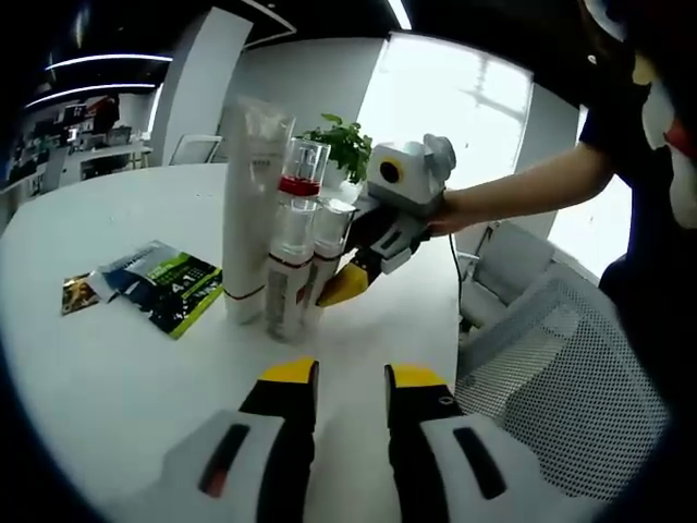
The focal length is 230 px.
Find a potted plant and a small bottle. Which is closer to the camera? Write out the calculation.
Potted plant: at (350, 155), depth ≈ 89.7 cm
Small bottle: at (291, 250), depth ≈ 15.3 cm
Compare the depths: 15.3 < 89.7
Closer to the camera: small bottle
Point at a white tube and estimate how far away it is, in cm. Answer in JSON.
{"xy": [257, 141], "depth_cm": 13.0}
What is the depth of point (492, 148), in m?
1.872
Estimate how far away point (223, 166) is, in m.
0.908
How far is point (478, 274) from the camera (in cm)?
150.1
